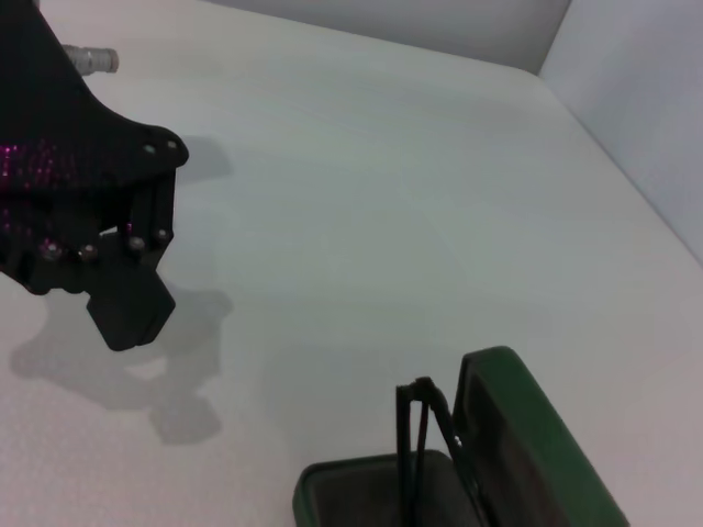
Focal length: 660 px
### In terms of distance from the camera, does point (636,225) exceed point (140,108)? Return a boolean.
True

### Compute the depth of point (508,194) in camera coordinates.
51.5 centimeters.

### How much farther off is point (299,52) than point (644,336)?
18.2 centimeters.

